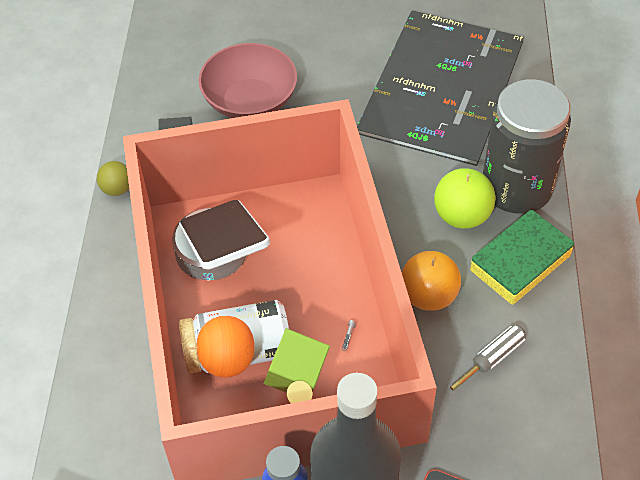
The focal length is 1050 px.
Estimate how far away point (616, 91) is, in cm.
220.2
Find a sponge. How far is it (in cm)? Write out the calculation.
Pixel: (521, 256)
Edges: (502, 232), (542, 279)
Span in pixels = √((542 - 502)² + (279 - 232)²) = 62 px
Actual span ≈ 7.1 cm
Depth = focal length × actual span / span in pixels = 1050 × 7.1 / 62 = 120.2 cm
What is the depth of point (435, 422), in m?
1.097
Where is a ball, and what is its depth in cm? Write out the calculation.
Pixel: (113, 178)
Edges: (112, 161), (112, 195)
Span in pixels = 195 - 161 = 34 px
Actual span ≈ 4.1 cm
Depth = focal length × actual span / span in pixels = 1050 × 4.1 / 34 = 126.6 cm
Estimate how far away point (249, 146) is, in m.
1.217
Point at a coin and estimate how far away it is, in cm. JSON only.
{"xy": [299, 392], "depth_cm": 102.9}
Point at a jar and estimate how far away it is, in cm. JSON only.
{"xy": [526, 144], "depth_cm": 114.9}
